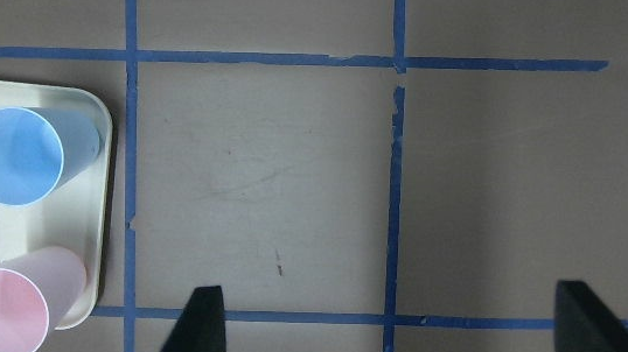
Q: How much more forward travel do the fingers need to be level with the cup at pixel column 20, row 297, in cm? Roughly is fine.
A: 29 centimetres
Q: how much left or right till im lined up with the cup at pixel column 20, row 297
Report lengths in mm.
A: left: 295 millimetres
